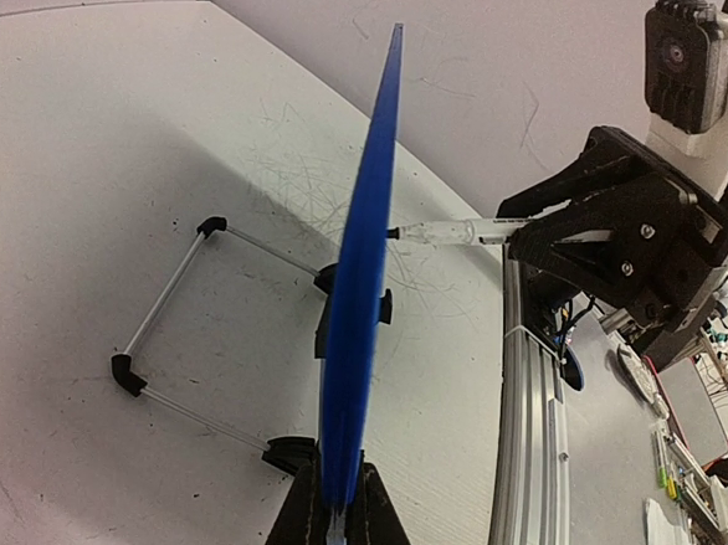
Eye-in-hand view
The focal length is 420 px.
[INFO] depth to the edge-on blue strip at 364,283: 2.1 inches
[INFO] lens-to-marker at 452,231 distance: 6.1 inches
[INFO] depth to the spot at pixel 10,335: 6.8 inches
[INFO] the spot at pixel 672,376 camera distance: 40.3 inches
